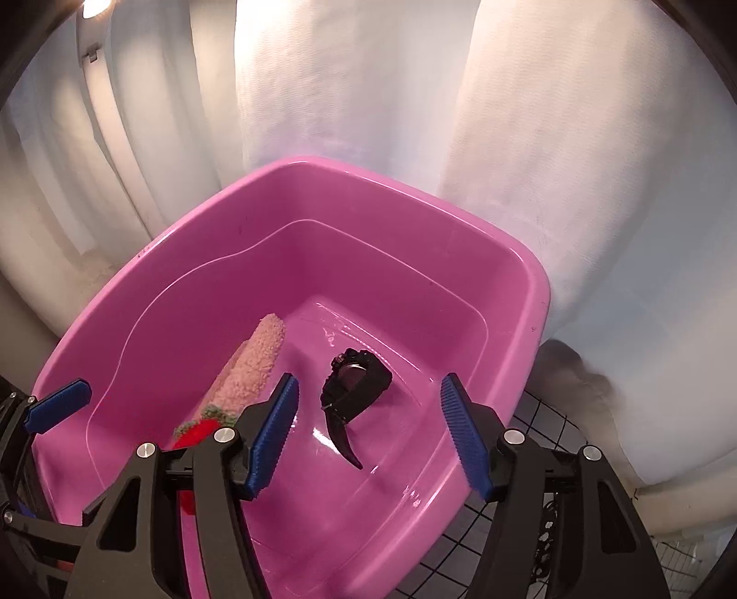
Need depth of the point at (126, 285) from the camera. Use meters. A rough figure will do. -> 0.15 meters
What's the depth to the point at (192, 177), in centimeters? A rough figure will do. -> 32 centimeters
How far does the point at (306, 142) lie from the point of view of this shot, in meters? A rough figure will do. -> 0.21 meters
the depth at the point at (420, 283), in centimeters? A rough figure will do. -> 23 centimeters
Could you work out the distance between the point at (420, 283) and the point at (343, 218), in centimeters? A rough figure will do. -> 9 centimeters
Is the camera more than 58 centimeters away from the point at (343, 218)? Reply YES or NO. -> NO
